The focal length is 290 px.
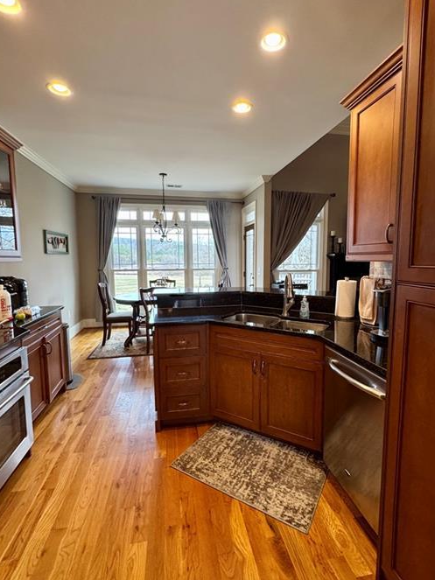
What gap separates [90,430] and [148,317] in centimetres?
186

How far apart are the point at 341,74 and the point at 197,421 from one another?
2.98 metres

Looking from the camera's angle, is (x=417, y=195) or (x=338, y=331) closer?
(x=417, y=195)

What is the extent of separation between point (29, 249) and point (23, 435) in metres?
2.59

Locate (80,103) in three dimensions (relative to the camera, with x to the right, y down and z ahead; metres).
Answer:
(-1.21, -1.64, 2.62)

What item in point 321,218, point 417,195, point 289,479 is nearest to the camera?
point 417,195

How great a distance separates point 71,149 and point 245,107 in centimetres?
241

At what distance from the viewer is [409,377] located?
3.49 feet

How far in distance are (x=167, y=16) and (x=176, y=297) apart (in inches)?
79.3

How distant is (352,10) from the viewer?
1.58m

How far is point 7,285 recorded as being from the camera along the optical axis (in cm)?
280

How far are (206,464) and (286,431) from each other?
0.61 metres

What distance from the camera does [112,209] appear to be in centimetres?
591

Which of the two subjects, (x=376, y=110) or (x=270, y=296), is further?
(x=270, y=296)

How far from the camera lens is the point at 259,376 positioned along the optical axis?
86.8 inches

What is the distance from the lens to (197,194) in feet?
20.5

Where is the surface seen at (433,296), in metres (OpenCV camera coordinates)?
(0.71, 0.02, 0.94)

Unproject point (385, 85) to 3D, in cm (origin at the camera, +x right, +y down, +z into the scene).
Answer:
(94, -115, 160)

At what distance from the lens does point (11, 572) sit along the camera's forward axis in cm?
139

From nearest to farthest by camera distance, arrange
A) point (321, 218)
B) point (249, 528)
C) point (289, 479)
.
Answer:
point (249, 528)
point (289, 479)
point (321, 218)

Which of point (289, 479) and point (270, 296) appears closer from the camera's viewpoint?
point (289, 479)

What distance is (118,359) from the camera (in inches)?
167

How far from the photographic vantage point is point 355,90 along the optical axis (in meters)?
1.81
